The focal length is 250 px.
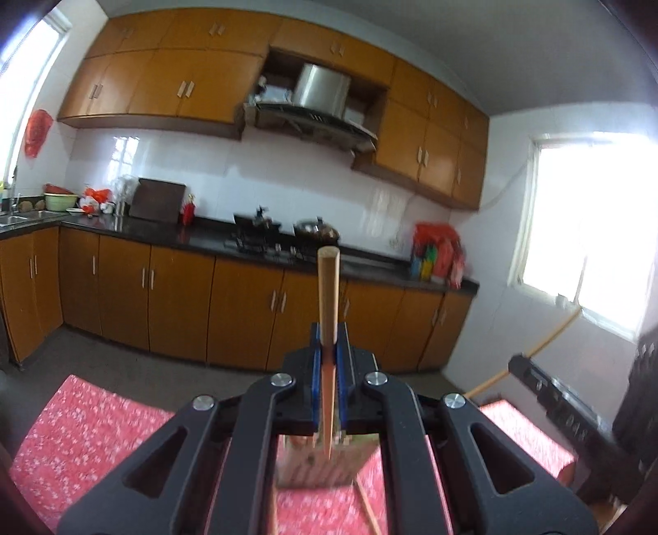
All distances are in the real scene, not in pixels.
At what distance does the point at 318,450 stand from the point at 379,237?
1977mm

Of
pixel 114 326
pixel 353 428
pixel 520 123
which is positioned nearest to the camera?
pixel 353 428

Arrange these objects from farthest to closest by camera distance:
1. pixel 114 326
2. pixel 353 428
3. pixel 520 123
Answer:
pixel 520 123, pixel 114 326, pixel 353 428

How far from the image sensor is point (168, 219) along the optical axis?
1519 millimetres

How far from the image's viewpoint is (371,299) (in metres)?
1.563

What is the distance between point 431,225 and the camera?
212.8 cm

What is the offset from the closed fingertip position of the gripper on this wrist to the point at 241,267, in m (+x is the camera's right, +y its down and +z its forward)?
(-0.459, -0.043, 1.151)

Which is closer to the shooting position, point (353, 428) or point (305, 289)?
point (353, 428)

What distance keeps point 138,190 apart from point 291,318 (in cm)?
145.6

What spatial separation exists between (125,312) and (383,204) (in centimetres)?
207.1

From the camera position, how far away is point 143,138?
4.510 feet

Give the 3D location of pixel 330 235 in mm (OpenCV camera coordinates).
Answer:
(17, -211, 1584)

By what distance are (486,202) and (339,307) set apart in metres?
1.595

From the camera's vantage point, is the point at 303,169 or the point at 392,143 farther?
the point at 303,169

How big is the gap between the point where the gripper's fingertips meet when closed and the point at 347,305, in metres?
1.412

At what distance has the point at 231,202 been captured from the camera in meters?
1.710

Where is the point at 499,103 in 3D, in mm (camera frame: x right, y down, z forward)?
(1566, -1510, 1533)

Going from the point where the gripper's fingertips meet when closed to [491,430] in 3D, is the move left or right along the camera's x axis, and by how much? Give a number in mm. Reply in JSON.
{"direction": "right", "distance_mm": 45}

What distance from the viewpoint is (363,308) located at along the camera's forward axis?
1.563 m

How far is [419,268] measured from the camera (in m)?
2.065

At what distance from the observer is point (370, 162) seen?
161.0cm

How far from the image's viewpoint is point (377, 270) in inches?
69.88

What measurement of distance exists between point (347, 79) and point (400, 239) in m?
1.415

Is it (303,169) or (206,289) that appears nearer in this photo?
(206,289)

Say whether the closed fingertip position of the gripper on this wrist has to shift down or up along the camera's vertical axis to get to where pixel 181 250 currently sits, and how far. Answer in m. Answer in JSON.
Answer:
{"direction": "up", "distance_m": 0.133}

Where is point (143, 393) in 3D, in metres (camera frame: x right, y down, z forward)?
(-0.972, 0.656, 0.946)

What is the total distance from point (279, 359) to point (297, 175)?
130.3 centimetres
